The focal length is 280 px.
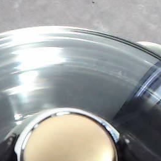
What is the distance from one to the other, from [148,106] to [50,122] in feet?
0.294

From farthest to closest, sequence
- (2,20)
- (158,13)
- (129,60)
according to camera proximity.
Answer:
(158,13) > (2,20) > (129,60)

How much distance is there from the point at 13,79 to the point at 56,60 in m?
0.032

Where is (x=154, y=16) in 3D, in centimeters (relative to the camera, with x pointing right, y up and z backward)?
(11.8, 10.3, -45.8)

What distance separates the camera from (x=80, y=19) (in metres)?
0.438

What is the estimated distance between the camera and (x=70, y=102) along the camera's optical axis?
19.2 cm

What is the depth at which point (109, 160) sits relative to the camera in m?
0.110

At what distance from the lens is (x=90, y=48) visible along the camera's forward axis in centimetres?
19.1

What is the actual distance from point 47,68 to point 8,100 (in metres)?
0.034

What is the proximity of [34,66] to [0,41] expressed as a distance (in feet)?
0.092

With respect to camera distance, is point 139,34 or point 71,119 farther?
point 139,34

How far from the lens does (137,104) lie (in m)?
0.186

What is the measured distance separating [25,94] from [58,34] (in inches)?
1.83

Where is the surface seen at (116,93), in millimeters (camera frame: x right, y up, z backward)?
(24, -9, -189)

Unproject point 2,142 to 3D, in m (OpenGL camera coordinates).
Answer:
(-0.033, -0.026, -0.118)

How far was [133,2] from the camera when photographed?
1.545 ft

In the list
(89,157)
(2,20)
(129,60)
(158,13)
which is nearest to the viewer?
(89,157)

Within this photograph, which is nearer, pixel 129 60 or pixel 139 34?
pixel 129 60

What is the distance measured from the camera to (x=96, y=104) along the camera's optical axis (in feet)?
0.625

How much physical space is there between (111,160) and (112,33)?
33.6cm

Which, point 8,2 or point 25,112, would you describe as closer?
point 25,112

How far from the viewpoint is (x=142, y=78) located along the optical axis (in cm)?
18.7

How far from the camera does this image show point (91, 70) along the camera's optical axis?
191 millimetres
